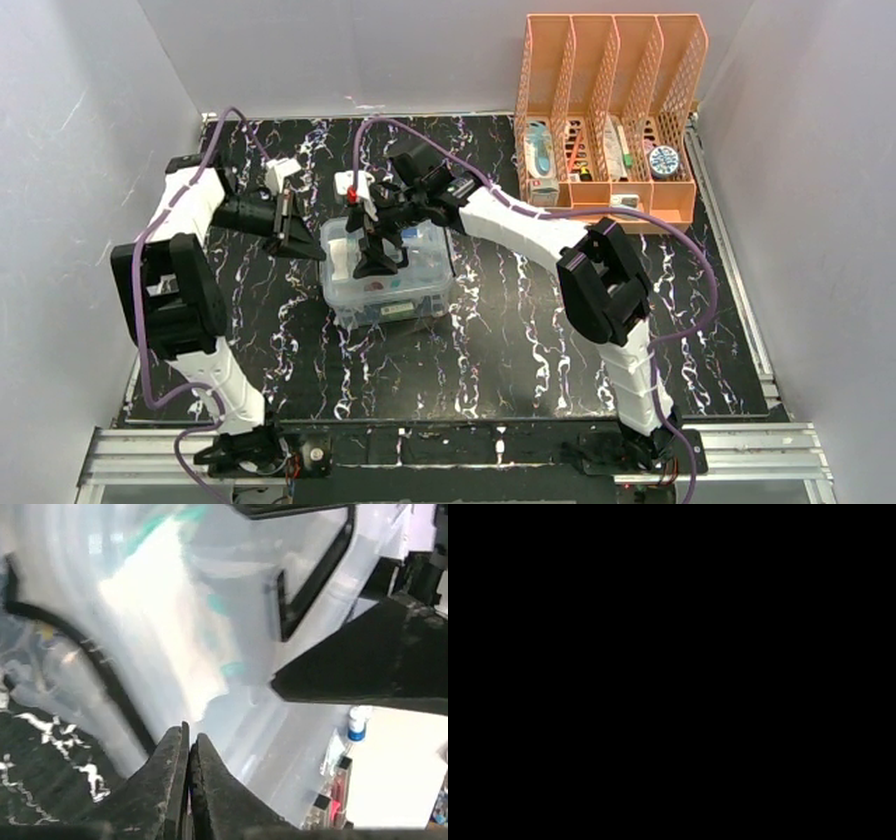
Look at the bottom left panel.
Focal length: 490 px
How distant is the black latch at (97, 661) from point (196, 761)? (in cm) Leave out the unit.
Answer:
4
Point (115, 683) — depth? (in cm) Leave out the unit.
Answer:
13
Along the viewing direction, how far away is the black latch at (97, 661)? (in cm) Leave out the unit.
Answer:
12
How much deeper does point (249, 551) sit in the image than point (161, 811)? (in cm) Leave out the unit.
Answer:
8
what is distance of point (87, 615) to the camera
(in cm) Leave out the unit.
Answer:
12
